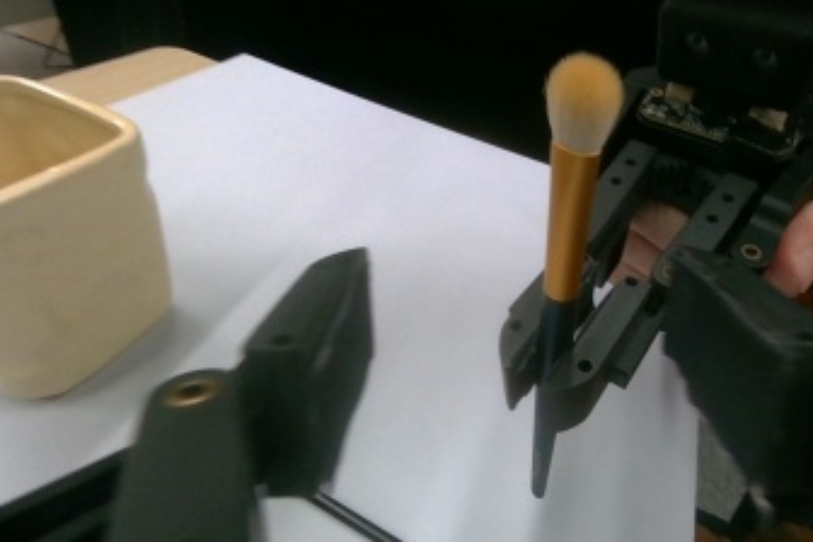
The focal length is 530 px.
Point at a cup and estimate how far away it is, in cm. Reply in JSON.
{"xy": [42, 240], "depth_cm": 19.1}
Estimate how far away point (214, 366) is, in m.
0.272
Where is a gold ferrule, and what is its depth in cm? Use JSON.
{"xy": [572, 189], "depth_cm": 8.9}
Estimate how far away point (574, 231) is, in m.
0.095
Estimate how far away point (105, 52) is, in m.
1.194
